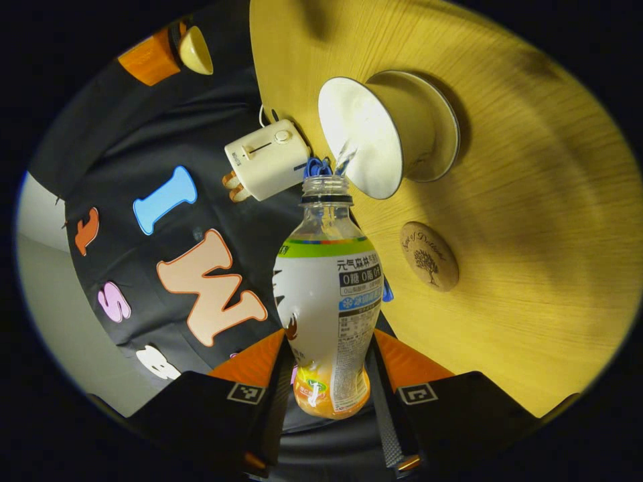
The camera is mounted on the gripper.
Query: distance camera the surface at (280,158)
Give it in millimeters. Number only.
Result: 381
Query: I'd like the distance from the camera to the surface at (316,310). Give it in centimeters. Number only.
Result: 9.1
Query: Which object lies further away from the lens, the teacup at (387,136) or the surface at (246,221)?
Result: surface at (246,221)
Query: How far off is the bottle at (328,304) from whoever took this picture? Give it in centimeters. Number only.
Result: 8.9
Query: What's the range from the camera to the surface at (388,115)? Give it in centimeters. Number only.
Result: 7.1
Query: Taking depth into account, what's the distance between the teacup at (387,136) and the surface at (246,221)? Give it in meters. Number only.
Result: 0.638
